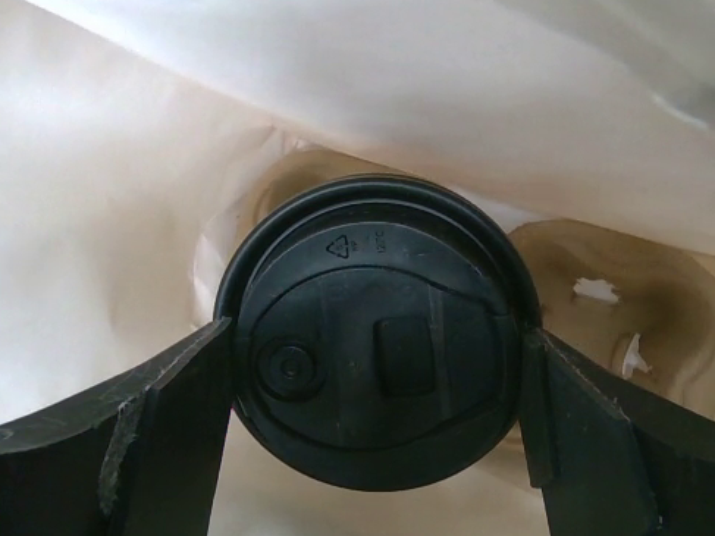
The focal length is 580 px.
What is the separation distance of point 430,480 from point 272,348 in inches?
2.10

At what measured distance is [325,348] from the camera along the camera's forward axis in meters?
0.142

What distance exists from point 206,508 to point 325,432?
3.6 cm

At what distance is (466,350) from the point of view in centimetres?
13.9

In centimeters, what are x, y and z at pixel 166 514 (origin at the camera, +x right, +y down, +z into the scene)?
(-3.3, 4.3, 10.1)

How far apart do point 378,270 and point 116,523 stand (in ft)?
0.247

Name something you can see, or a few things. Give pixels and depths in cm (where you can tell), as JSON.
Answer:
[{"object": "takeout coffee", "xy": [375, 356], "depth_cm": 14.2}, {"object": "pulp cup carrier", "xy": [639, 312]}]

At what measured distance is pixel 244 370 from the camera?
0.475ft

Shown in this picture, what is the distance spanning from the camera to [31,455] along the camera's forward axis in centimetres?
6.5

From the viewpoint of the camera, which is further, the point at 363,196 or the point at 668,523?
the point at 363,196

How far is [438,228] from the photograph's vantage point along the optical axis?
0.138m

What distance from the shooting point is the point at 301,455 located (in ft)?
0.490

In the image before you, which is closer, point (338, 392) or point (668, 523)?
point (668, 523)

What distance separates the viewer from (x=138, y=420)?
91 mm

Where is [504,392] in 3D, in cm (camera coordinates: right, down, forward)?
(3.6, 3.1, 14.0)

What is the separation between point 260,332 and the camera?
0.470 ft

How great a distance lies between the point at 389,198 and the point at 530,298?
0.044 m

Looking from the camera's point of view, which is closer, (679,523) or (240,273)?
(679,523)
